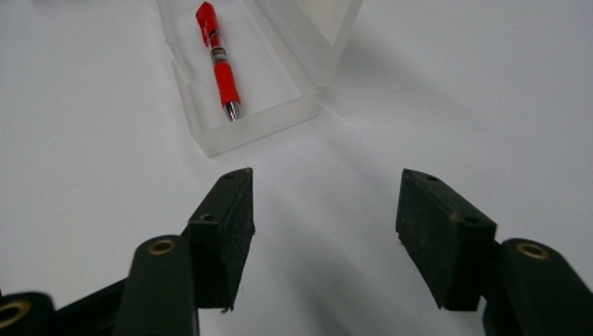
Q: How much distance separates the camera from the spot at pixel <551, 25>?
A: 200 mm
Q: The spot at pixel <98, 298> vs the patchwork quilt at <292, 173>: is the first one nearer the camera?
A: not found
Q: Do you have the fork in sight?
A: no
